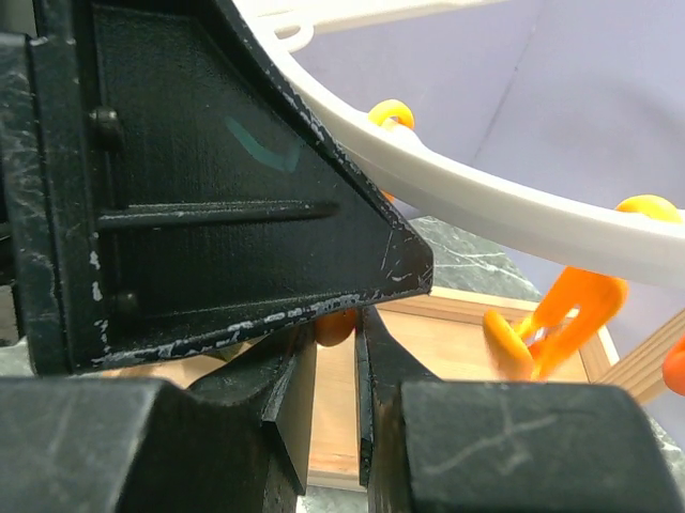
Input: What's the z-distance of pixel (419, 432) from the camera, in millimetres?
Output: Somewhere near 31 millimeters.
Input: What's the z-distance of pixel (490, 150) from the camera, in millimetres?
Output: Somewhere near 686 millimeters.
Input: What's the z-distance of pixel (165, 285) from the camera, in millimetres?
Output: Somewhere near 76 millimeters.
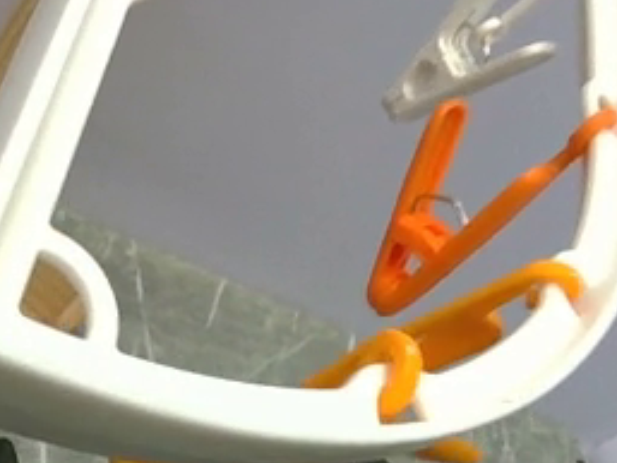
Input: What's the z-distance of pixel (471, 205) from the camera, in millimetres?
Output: Somewhere near 788 millimeters.
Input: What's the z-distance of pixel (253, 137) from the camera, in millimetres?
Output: Somewhere near 710 millimeters.
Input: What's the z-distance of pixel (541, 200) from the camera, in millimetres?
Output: Somewhere near 795 millimeters.
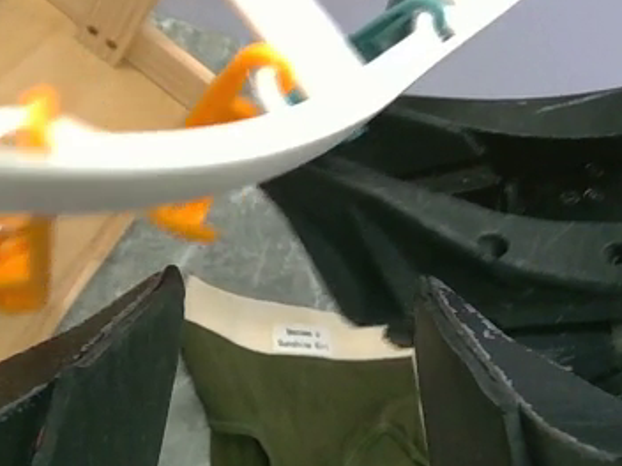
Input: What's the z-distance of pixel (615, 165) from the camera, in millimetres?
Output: Somewhere near 216 millimeters.
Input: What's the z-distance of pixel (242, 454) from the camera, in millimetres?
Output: Somewhere near 571 millimeters.
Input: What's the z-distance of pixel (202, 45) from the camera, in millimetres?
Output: Somewhere near 756 millimeters.
